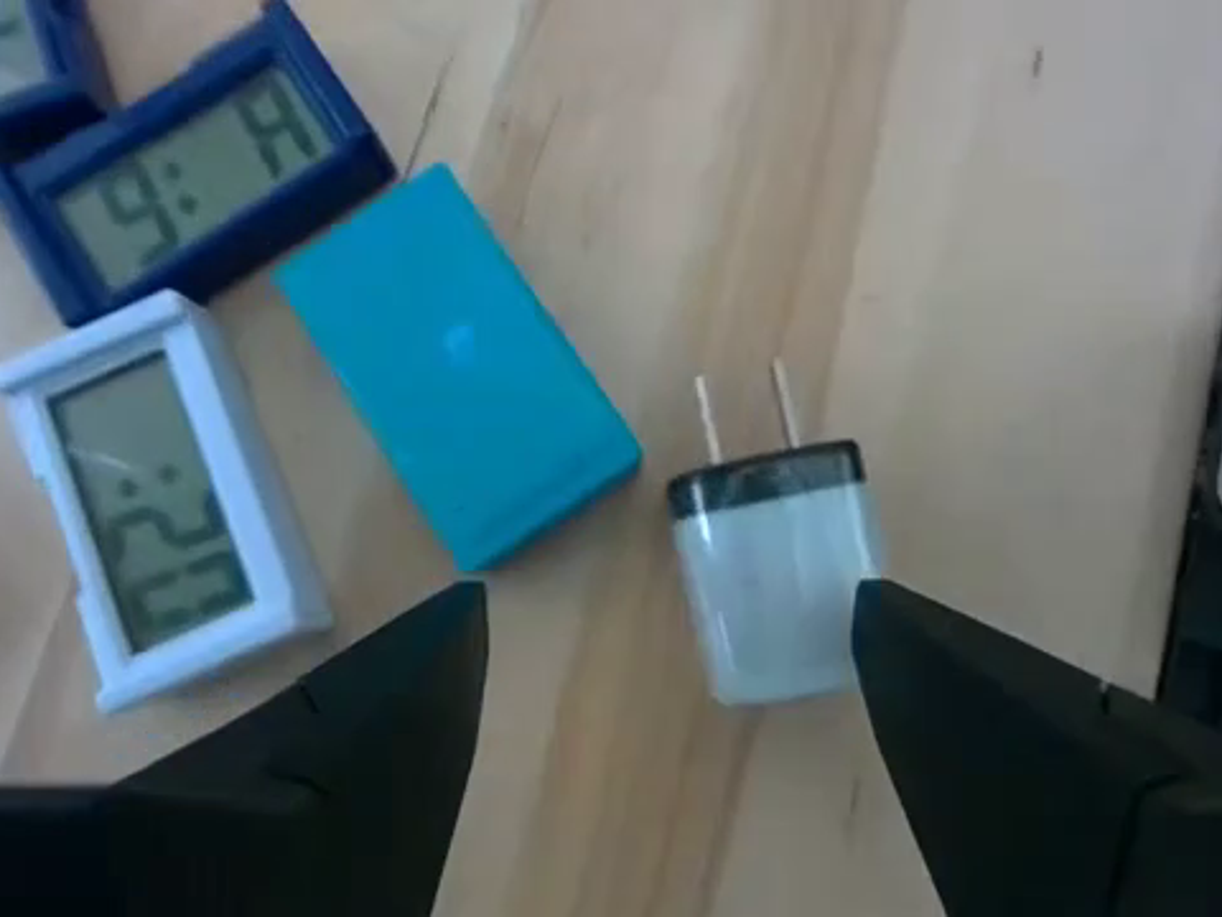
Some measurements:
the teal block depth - 13.4 centimeters
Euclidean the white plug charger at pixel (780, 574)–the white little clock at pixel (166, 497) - 9.9 centimeters
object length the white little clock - 6.2 centimeters
